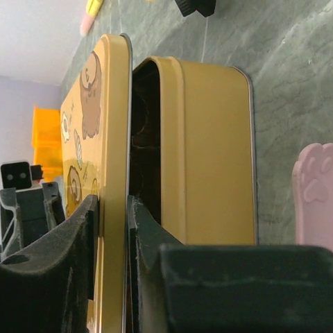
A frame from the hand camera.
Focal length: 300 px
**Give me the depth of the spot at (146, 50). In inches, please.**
roughly 12.2 in

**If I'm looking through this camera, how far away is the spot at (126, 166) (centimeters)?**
roughly 14.1 cm

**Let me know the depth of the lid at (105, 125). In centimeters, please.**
roughly 14.5 cm

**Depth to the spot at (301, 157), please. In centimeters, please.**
roughly 11.9 cm

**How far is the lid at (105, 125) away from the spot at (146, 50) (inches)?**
roughly 7.5 in

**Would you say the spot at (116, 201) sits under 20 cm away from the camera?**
yes

